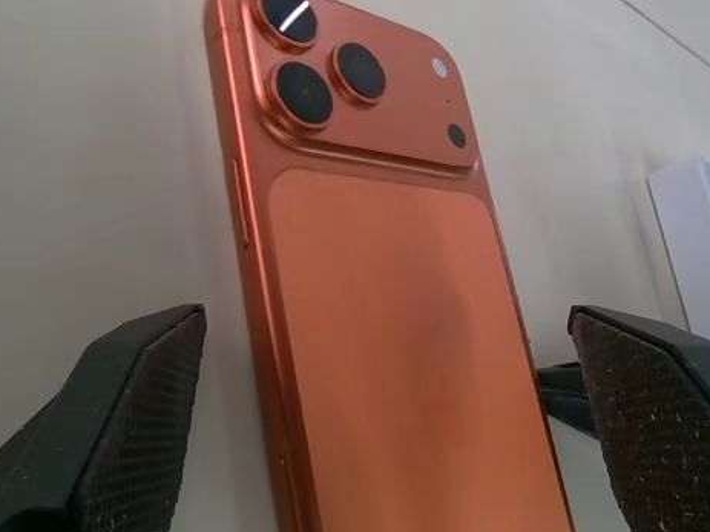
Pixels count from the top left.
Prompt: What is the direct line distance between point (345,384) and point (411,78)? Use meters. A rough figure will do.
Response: 0.08

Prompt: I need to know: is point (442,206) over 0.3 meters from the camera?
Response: nope

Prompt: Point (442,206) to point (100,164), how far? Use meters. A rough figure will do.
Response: 0.08

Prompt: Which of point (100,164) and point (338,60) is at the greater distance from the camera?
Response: point (338,60)

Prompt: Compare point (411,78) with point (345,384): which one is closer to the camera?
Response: point (345,384)

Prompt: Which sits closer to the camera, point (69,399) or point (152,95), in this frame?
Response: point (69,399)

